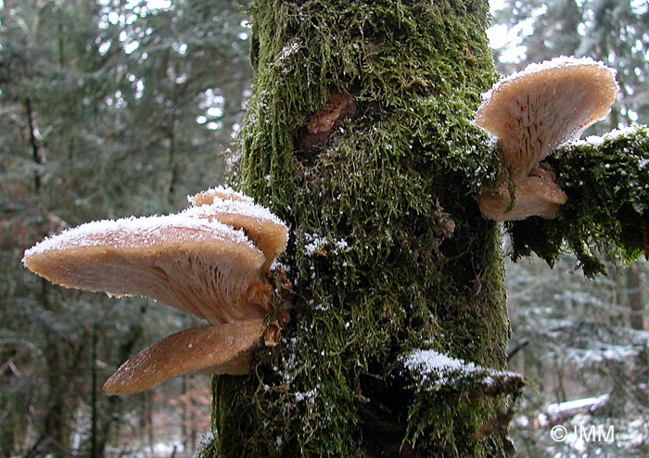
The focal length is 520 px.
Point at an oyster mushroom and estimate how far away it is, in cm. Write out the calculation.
Pixel: (177, 282)
Endpoints: (25, 256), (268, 297)
Apparent size = sqrt((268 - 25)^2 + (297 - 256)^2) = 246 px
Actual size ≈ 10.0 cm
Depth = focal length * actual size / apparent size = 520 * 10.0 / 246 = 21.1 cm
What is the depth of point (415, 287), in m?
0.232
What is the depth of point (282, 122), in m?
0.264
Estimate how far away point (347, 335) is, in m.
0.222
